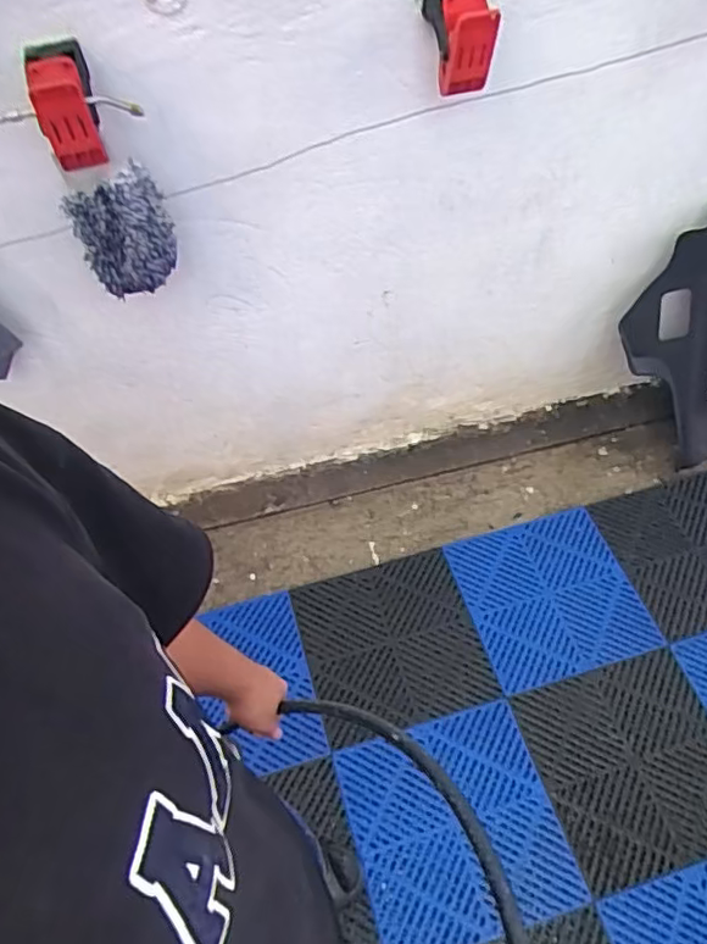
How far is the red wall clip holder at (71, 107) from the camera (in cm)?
103.4
